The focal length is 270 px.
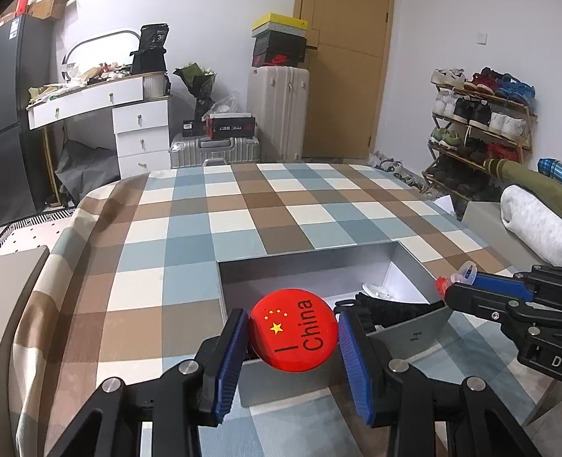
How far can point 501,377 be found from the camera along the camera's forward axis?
6.67 inches

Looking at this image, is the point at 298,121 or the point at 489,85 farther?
the point at 298,121

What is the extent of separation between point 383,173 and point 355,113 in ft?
5.760

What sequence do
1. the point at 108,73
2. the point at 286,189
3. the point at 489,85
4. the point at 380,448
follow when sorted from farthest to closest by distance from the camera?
the point at 108,73, the point at 489,85, the point at 286,189, the point at 380,448

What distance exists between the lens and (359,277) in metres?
0.267

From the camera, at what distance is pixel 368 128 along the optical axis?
228.5 centimetres

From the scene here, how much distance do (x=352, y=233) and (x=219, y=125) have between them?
112.4cm

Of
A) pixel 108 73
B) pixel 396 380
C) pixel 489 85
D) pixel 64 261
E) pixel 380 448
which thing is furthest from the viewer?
pixel 108 73

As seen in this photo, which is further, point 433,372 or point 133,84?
point 133,84

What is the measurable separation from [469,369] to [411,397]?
0.215 m

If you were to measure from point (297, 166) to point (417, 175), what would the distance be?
1.625 meters

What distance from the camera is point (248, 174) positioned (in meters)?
0.580

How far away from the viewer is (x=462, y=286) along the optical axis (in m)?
0.137

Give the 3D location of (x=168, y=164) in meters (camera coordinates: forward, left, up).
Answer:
(1.508, 0.688, 0.401)

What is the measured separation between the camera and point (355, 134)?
2273 millimetres

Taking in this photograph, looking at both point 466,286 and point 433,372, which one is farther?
point 433,372

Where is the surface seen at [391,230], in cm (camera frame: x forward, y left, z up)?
(41.0, -18.0, -0.2)

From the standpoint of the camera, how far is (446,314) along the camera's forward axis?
0.181m

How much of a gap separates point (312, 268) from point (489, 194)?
155.4 centimetres

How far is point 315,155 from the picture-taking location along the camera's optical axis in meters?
2.257

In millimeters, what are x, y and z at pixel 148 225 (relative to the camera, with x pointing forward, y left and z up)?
(372, 202, 8)

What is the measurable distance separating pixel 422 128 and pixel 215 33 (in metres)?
1.707

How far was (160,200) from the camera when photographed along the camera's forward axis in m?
0.450
